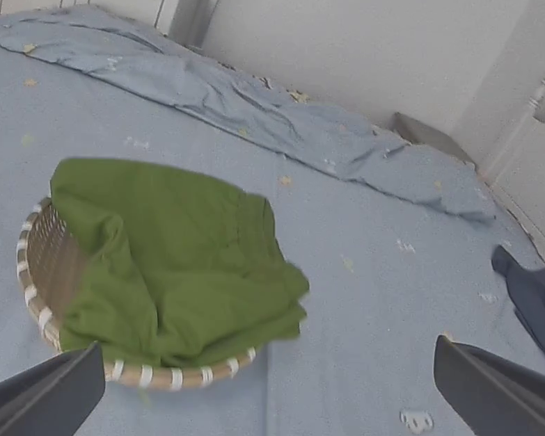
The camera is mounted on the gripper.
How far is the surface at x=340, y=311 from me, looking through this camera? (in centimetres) 55 centimetres
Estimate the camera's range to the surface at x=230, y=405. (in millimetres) 366 millimetres
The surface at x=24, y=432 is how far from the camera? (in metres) 0.06 metres
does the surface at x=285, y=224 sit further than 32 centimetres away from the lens yes
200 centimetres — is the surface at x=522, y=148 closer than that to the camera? yes
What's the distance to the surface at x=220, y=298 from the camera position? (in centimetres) 34 centimetres
